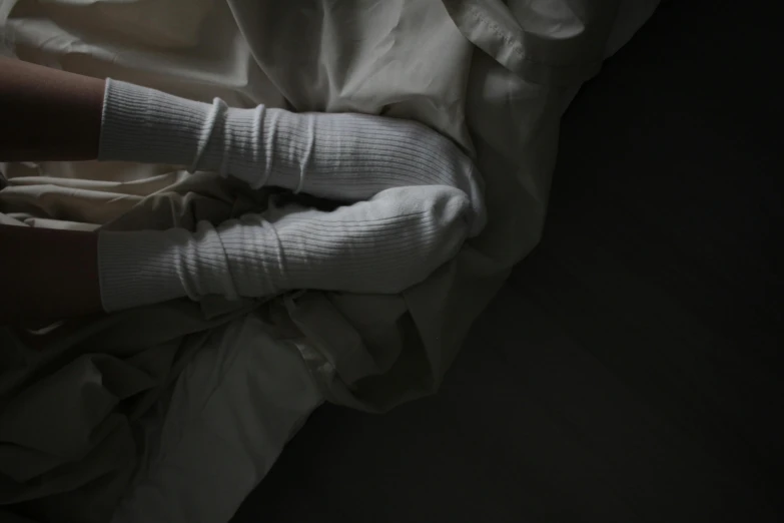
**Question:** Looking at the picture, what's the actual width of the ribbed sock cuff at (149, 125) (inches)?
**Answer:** 2.7 inches

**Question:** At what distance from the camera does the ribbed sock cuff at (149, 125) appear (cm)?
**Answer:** 77.7 centimeters

